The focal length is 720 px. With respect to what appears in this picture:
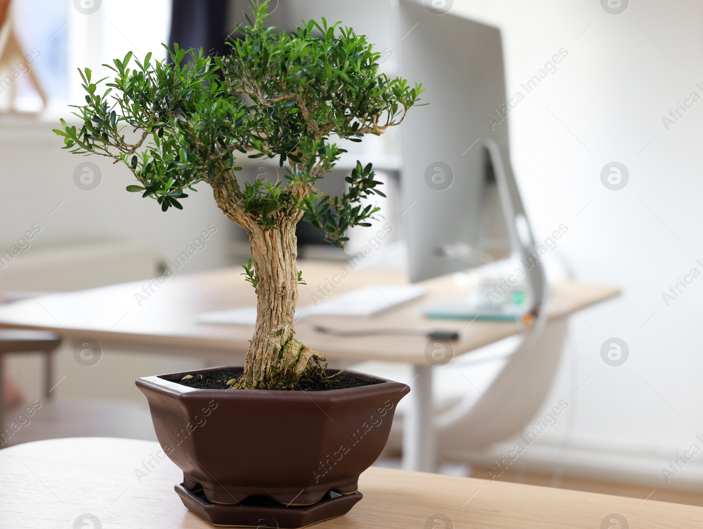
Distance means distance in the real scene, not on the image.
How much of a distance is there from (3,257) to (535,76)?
2.35m

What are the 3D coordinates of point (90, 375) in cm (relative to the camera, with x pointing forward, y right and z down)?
(314, -114, 48)

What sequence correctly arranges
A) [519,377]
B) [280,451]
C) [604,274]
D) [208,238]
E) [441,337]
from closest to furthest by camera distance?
[280,451] < [441,337] < [519,377] < [604,274] < [208,238]

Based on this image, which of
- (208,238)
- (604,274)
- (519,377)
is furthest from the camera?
(208,238)

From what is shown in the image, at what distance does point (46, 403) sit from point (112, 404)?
169 millimetres

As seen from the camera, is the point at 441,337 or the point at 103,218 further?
the point at 103,218

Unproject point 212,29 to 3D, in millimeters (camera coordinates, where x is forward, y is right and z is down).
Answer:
(3820, -739, -1246)

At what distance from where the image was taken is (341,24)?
3.78 metres

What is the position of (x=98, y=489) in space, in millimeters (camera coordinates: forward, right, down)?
(767, -270, 239)

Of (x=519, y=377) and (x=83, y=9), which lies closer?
(x=519, y=377)

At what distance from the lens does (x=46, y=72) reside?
3.05 meters

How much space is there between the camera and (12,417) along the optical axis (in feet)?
5.88

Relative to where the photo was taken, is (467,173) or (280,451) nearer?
(280,451)

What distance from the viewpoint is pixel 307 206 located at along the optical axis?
0.63m

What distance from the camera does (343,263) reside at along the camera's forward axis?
3.79 metres

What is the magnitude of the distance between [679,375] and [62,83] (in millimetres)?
2937

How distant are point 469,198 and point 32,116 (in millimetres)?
1983

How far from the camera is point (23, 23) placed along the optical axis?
2.89m

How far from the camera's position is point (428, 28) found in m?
1.49

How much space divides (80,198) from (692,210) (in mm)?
2581

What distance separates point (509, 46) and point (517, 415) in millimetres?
1701

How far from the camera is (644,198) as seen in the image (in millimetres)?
3061

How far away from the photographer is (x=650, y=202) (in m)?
3.05
